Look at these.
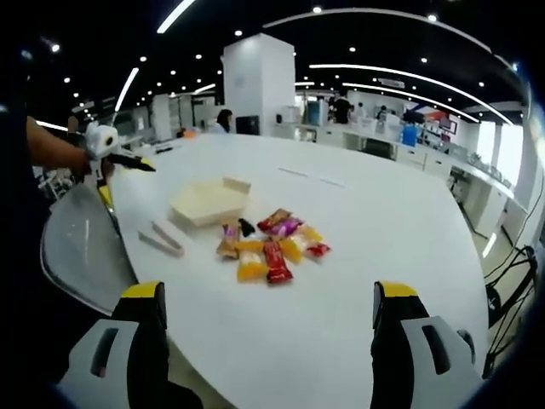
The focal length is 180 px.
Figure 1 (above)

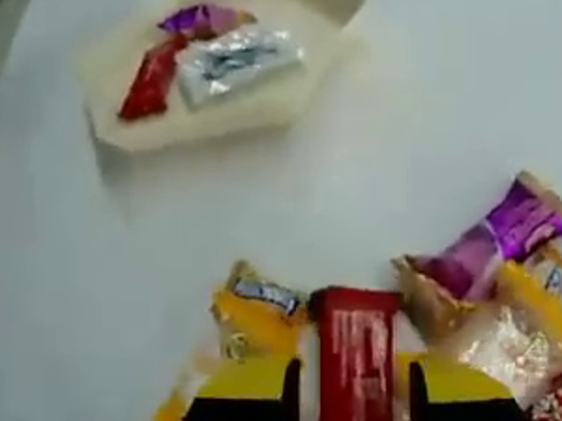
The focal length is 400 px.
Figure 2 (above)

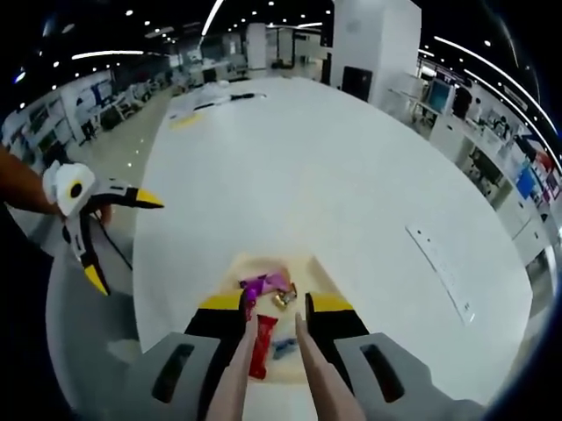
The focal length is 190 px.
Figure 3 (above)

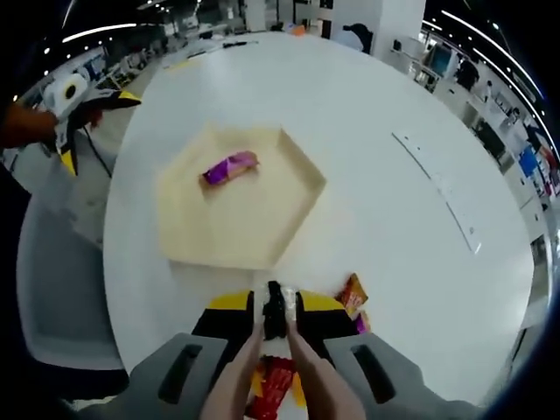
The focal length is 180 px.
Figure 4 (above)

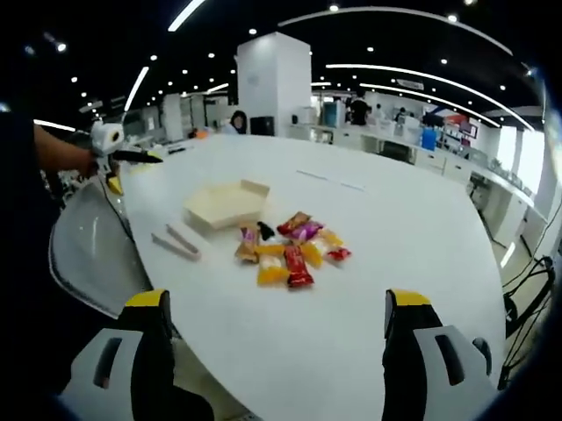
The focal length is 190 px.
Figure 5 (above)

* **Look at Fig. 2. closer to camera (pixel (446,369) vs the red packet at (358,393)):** Pixel (446,369)
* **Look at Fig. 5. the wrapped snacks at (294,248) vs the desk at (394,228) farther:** The desk
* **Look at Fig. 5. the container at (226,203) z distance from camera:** 0.47m
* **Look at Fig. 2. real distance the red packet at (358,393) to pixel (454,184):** 0.11m
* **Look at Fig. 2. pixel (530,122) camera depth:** 0.20m
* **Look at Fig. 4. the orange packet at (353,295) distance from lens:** 0.17m
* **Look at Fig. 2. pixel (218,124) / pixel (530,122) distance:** 0.19m
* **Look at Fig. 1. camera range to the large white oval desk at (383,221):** 0.37m
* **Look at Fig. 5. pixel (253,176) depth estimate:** 0.66m
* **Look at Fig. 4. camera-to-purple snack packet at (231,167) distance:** 0.23m
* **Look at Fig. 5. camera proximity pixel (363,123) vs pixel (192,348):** Pixel (192,348)
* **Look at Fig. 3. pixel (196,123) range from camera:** 0.71m
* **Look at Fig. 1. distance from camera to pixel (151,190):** 0.56m
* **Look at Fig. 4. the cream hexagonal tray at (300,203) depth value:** 0.22m
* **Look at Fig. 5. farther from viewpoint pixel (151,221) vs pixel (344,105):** Pixel (344,105)
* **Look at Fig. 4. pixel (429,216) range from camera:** 0.22m
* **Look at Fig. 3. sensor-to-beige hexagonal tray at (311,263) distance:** 0.28m
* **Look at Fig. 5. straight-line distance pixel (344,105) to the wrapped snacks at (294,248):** 2.68m
